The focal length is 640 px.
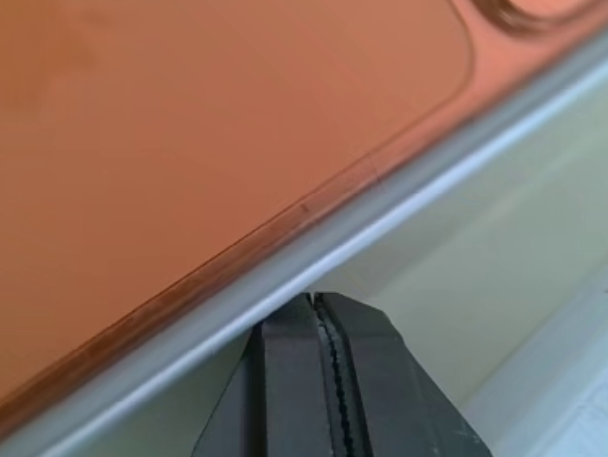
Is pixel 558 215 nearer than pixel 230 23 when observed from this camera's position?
No

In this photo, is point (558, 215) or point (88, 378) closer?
point (88, 378)

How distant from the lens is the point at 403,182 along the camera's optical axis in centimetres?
8.8

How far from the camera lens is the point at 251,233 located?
0.079m

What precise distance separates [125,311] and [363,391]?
0.029 meters

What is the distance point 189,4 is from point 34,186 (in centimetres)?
2.9

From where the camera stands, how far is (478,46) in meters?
0.092

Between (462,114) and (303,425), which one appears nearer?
(303,425)

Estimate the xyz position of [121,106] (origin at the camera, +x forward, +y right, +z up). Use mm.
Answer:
(78, -22, 15)

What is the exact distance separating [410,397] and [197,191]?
35mm

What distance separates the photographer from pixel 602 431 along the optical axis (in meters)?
0.102

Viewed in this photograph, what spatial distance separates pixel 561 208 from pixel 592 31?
0.032m

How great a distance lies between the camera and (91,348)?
0.073 m

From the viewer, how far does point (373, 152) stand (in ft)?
0.278

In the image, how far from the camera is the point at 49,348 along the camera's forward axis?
0.072 metres

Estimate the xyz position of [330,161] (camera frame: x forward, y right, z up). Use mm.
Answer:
(82, 3, 8)

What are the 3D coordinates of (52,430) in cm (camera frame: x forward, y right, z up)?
(7.1, -2.9, -2.4)

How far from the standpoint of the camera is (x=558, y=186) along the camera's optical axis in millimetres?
117

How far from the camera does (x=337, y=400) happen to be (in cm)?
6.9

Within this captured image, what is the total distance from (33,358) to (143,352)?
0.013 m
